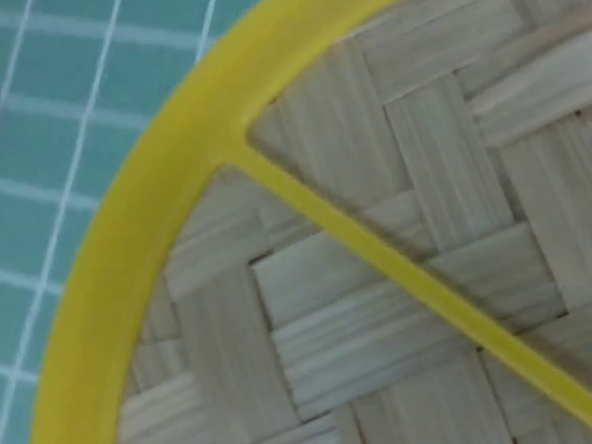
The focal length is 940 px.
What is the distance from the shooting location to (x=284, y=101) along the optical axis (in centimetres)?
14.9

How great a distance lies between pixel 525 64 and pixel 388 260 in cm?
3.5

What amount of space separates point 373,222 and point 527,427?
37 mm

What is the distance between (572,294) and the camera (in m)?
0.13

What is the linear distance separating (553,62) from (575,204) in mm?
22

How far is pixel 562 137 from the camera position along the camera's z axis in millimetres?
132

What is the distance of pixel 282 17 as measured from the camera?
0.15 meters

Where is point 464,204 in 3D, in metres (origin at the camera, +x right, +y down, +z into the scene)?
(0.024, -0.003, 0.135)

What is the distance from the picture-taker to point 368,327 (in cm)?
13.5

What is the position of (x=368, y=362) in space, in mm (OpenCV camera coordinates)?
(10, 20, 134)

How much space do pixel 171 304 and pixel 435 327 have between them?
42 mm

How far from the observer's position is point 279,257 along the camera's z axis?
143 mm

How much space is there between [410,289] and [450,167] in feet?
0.06

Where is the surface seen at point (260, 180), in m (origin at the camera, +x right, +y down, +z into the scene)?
(-0.005, -0.006, 0.147)

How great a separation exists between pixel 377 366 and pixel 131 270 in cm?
4.2

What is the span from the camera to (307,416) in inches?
5.30

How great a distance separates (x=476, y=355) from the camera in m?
0.13

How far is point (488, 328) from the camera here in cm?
12.9
